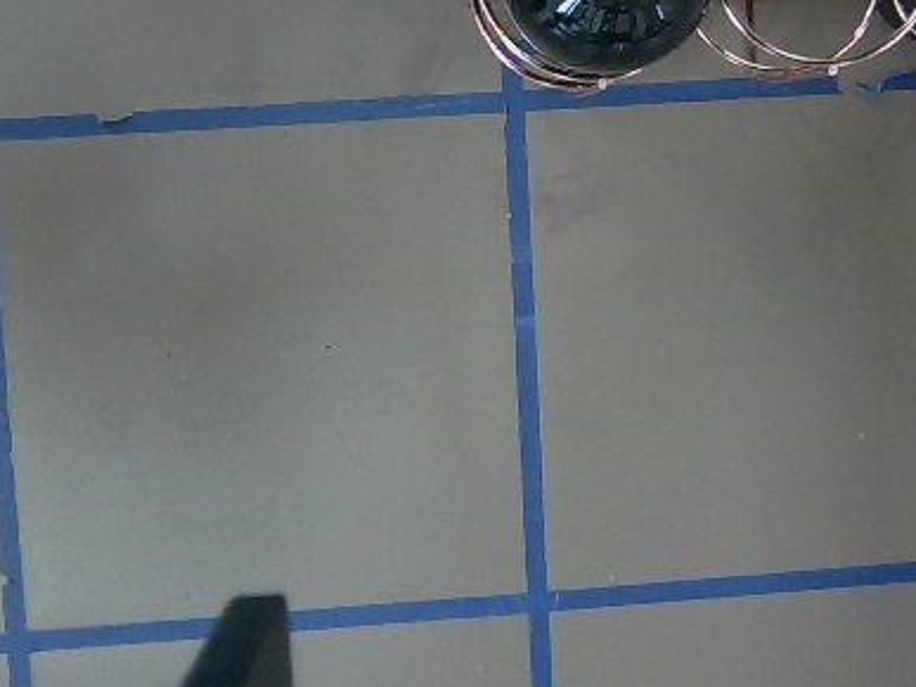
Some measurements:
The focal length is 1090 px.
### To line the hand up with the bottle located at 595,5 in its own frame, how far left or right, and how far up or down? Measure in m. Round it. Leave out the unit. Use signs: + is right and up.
(0.01, 0.10)

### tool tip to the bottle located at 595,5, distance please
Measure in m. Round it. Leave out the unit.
0.21

